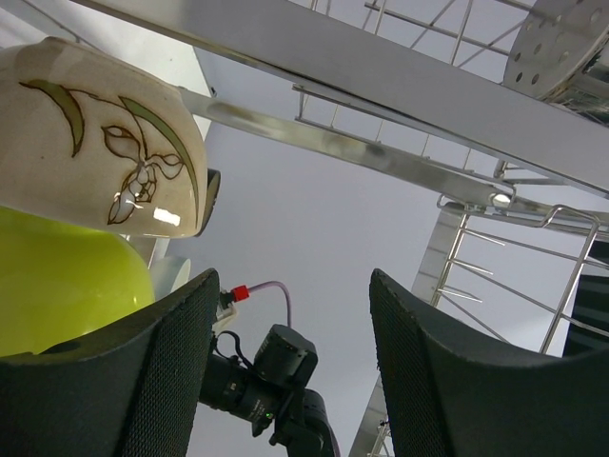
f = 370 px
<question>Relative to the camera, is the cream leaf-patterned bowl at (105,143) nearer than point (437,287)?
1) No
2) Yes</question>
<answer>2)</answer>
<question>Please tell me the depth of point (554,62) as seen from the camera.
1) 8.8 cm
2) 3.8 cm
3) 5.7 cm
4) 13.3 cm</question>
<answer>4)</answer>
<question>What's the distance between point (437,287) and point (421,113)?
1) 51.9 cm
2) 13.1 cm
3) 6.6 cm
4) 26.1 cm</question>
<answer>4)</answer>
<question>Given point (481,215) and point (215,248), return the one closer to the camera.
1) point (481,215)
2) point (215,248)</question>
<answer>1)</answer>
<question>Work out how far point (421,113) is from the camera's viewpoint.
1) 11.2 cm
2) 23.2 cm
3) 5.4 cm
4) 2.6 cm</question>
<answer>1)</answer>
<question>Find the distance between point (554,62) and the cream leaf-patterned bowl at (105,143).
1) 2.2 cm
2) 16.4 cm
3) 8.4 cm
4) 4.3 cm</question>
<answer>2)</answer>
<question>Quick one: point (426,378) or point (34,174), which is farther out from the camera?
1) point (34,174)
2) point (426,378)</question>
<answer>1)</answer>
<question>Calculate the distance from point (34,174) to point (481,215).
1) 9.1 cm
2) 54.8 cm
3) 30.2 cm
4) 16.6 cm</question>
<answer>3)</answer>
